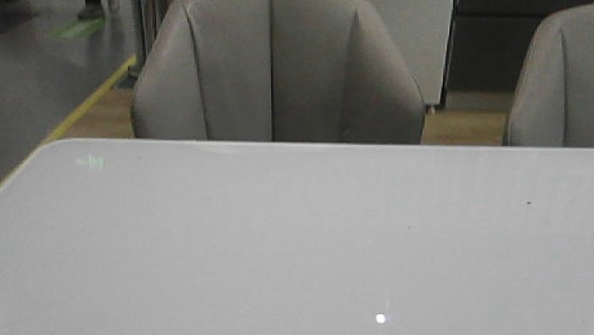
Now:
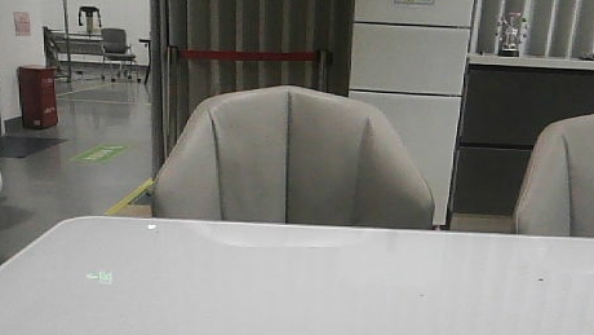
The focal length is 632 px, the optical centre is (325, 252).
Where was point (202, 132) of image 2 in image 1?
[179, 33]
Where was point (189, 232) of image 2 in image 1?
[171, 154]
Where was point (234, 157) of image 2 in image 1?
[214, 61]
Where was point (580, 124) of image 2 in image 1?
[581, 15]
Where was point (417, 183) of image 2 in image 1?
[408, 85]
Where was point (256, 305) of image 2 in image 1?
[243, 244]
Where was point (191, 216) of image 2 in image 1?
[174, 129]
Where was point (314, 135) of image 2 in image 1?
[298, 33]
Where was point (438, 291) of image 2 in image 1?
[426, 219]
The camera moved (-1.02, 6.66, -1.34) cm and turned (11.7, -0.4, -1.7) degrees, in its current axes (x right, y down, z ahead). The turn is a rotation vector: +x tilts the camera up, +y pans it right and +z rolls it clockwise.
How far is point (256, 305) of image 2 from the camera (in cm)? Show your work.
In image 1: (243, 244)
Lens distortion: small
With the camera's turn undone = (243, 244) rotated by (-11.7, 0.4, 1.7) degrees = (244, 372)
Parallax in y = 372 - 305 = 67 px
Pixels from centre = 372 - 252 = 120 px
Depth = (focal length * move down - pixels from centre * move ahead) / parallax = (632 * 6.66 - 120 * (-1.34)) / 67 = (4209.12 - (-160.8)) / 67 = 4369.92 / 67 = 65.2 cm
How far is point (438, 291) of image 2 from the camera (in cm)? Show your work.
In image 1: (426, 219)
Lens distortion: small
With the camera's turn undone = (426, 219) rotated by (-11.7, 0.4, 1.7) degrees = (431, 352)
Parallax in y = 352 - 291 = 61 px
Pixels from centre = 352 - 252 = 100 px
Depth = (focal length * move down - pixels from centre * move ahead) / parallax = (632 * 6.66 - 100 * (-1.34)) / 61 = (4209.12 - (-134)) / 61 = 4343.12 / 61 = 71.2 cm
